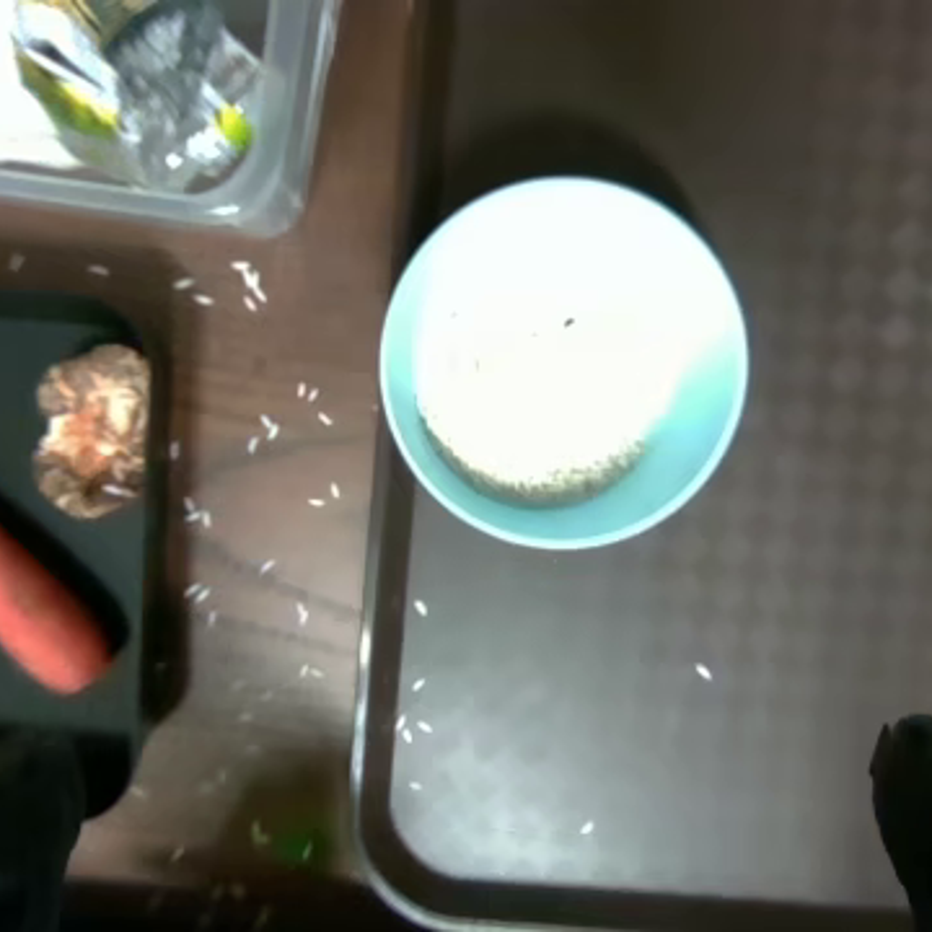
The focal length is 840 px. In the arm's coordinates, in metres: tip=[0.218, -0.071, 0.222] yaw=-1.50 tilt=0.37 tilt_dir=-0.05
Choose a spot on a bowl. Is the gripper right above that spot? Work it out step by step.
Bowl: pixel (573, 242)
Where the gripper would land: (450, 523)
Gap right in the picture ≈ 0.041 m
Gap up in the picture ≈ 0.094 m
Picture right, in the arm's axes = (cos(yaw), sin(yaw)) = (cos(-1.50), sin(-1.50)) = (0.071, -0.997)
Picture up, in the arm's axes = (-sin(yaw), cos(yaw)) = (0.997, 0.071)
Move = gap right × picture right + gap up × picture up = 0.041 × (0.071, -0.997) + 0.094 × (0.997, 0.071) = (0.097, -0.034) m
New position = tip + move = (0.218, -0.071) + (0.097, -0.034) = (0.315, -0.105) m
Distance to move = √(0.097² + (-0.034)²) = 0.103 m
Lined up (within 0.02 m)? 0.103 ≥ 0.02, so no
